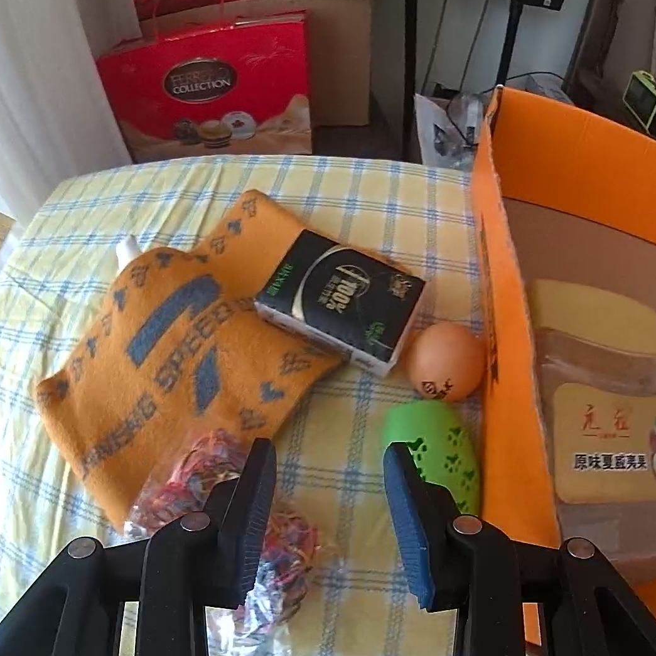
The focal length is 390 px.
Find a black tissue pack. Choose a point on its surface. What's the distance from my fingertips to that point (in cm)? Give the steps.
Where the fingertips would meet: at (330, 457), depth: about 12.9 cm
Black tissue pack: at (343, 304), depth: about 17.8 cm
Ahead = object depth - fingertip depth = 17.8 - 12.9 = 4.9 cm
Right of the fingertips: about 0.7 cm
Down from the fingertips: about -5.8 cm
Straight-line distance = sqrt(ahead^2 + right^2 + down^2) = sqrt(4.9^2 + 0.7^2 + (-5.8)^2) = 7.6 cm
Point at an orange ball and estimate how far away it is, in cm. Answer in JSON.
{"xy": [447, 363], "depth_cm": 16.5}
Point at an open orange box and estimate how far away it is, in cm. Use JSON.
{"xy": [513, 372], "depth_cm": 11.8}
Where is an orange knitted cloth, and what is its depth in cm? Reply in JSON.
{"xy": [187, 360], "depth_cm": 17.8}
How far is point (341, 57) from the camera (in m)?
0.481
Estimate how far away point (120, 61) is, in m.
0.385
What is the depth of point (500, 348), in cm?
13.8
